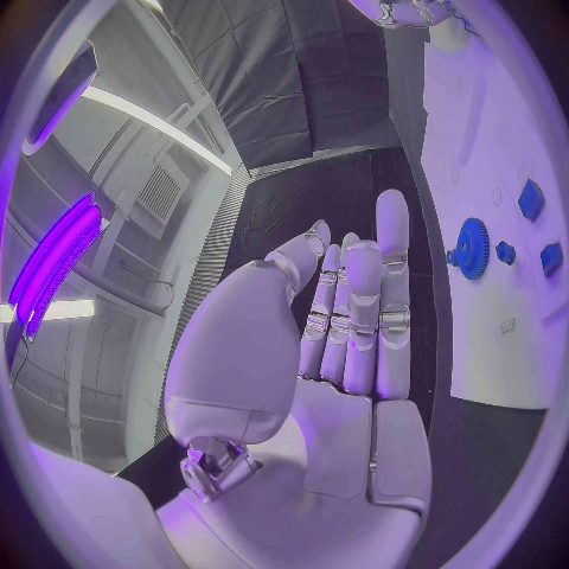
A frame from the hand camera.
how much farther is pixel (248, 178) compared to pixel (215, 269)
Use cm. Around 23.9 centimetres, I think.
how much farther is pixel (256, 242) compared to pixel (343, 195)
Use cm. Around 17.9 centimetres, I think.
how much farther is pixel (187, 270) compared to pixel (210, 282)
Use cm. Around 20.3 centimetres, I think.
What's the length of the vector from pixel (210, 282) to pixel (248, 178) in cm? Roughly 88.9 centimetres.
distance camera pixel (218, 142)
Use cm. Looks like 220.8 centimetres.
